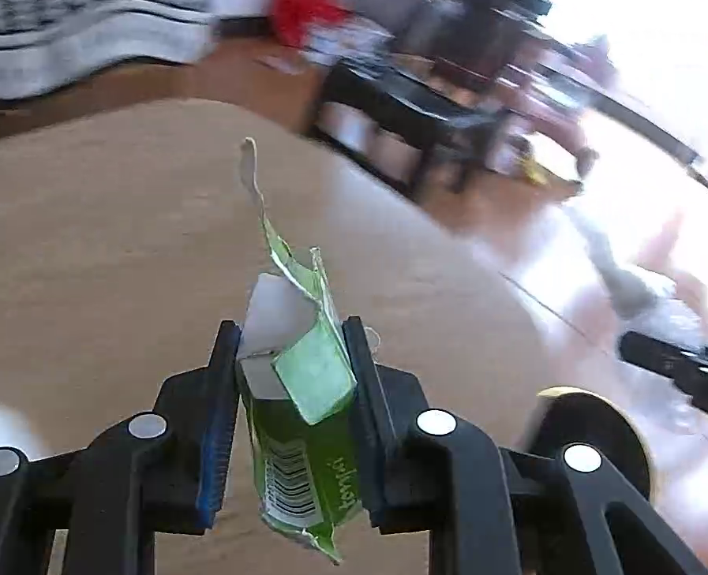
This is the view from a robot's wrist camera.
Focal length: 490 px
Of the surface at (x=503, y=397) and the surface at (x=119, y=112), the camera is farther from the surface at (x=119, y=112).
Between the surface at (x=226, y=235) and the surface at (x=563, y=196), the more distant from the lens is the surface at (x=563, y=196).
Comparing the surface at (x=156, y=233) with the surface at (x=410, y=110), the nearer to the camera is the surface at (x=156, y=233).
